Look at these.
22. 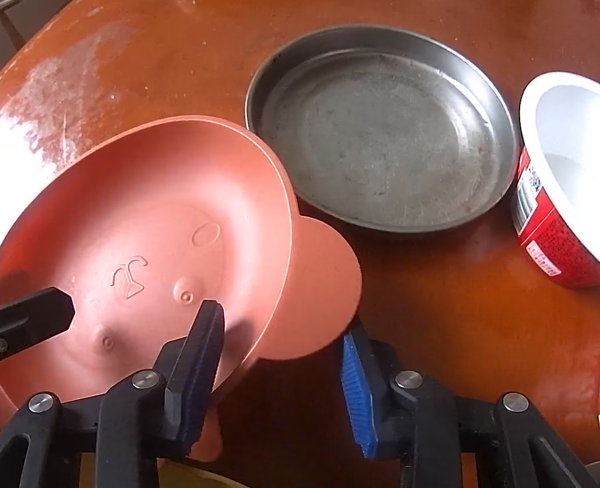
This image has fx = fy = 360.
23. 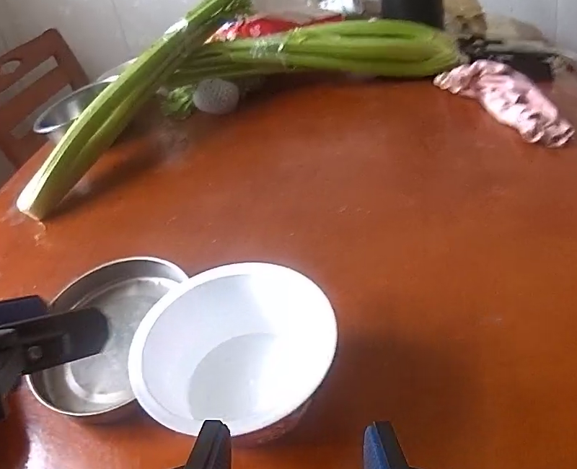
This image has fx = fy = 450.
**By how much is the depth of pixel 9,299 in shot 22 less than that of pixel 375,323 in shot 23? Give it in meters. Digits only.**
0.147

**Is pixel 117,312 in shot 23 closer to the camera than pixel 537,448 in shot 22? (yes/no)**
No.

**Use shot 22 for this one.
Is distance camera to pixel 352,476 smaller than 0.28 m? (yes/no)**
Yes.

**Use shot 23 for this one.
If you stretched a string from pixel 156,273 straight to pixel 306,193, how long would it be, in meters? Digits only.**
0.150

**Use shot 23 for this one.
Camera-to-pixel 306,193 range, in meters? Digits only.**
0.399

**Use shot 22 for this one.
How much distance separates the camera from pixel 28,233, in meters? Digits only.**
0.142

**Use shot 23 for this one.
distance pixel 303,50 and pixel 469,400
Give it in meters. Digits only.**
0.465

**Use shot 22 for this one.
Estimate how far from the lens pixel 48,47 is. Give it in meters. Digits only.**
0.255

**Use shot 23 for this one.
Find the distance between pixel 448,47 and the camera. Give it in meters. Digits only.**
0.549

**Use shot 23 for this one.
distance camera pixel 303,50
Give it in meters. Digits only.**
0.539

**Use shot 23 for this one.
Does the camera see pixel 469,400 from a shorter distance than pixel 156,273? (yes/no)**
Yes.

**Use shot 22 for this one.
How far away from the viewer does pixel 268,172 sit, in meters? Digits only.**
0.133

